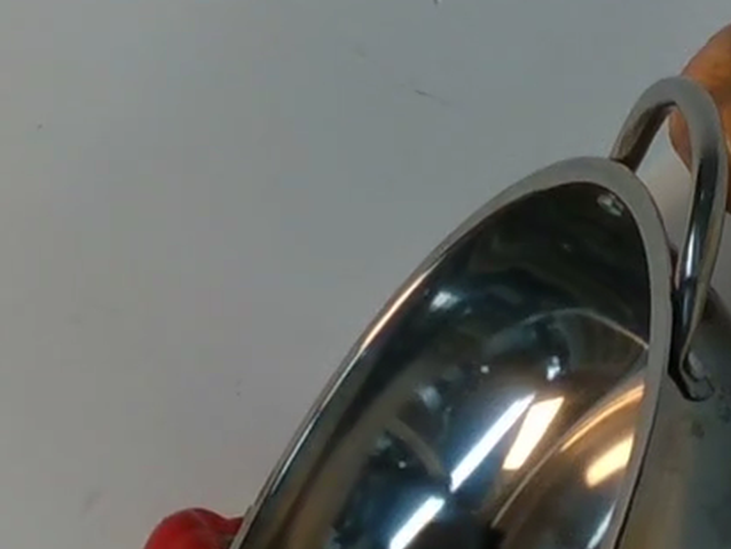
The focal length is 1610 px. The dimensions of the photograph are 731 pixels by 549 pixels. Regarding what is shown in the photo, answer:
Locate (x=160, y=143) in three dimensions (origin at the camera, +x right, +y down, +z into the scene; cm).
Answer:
(-8.3, -5.4, 67.7)

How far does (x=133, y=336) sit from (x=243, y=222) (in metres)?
0.086

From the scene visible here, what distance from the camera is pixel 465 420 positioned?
57.1 centimetres

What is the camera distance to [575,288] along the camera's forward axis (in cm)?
52.3

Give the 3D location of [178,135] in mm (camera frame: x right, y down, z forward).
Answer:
(-75, -57, 673)

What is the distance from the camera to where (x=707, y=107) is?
41.9 centimetres

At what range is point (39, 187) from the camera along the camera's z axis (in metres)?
0.696

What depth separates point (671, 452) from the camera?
0.380m

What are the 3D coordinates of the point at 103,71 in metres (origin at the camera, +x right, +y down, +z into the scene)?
(-0.102, -0.080, 0.656)

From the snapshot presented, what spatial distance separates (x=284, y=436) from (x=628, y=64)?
0.862 ft

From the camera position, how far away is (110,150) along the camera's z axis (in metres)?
0.680

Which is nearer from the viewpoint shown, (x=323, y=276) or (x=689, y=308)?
(x=689, y=308)

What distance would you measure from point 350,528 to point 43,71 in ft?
0.726

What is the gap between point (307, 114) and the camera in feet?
2.171

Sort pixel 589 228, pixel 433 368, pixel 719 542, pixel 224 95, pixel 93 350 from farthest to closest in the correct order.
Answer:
pixel 93 350, pixel 224 95, pixel 433 368, pixel 589 228, pixel 719 542

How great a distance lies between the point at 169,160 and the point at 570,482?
0.790 feet

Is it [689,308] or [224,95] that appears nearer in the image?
[689,308]

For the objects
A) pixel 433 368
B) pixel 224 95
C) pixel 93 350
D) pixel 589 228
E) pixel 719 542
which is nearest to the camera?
pixel 719 542

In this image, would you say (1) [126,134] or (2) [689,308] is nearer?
(2) [689,308]

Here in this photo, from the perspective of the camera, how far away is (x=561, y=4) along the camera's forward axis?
2.027 feet

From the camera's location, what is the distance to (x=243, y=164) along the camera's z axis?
681 mm

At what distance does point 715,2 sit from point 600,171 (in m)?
0.170

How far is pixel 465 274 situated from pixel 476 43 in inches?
4.85
